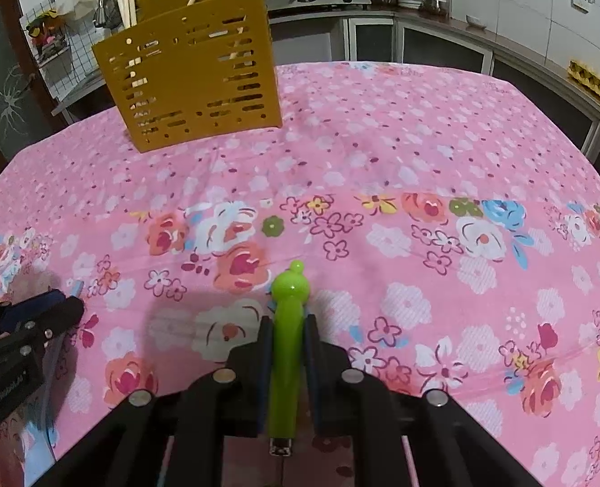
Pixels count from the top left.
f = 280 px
Comparing the point at [396, 133] with the point at [369, 325], the object at greater depth is the point at [396, 133].
Looking at the point at [290, 111] and the point at [61, 298], the one further back is the point at [290, 111].
The camera is separated from the point at [188, 305] by 14 centimeters.
